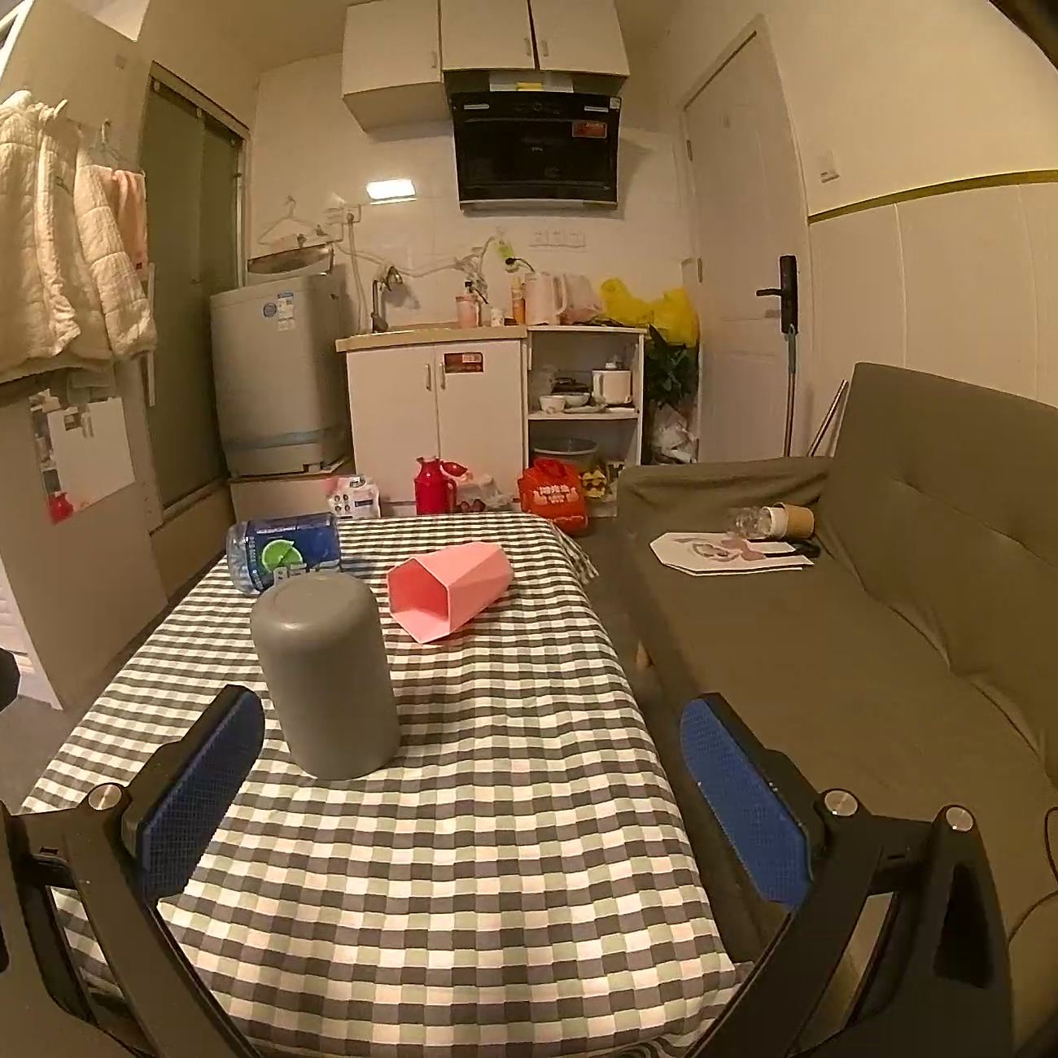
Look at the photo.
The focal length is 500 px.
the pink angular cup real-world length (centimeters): 10.5
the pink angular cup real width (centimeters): 5.8
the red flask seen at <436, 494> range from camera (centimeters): 166.2
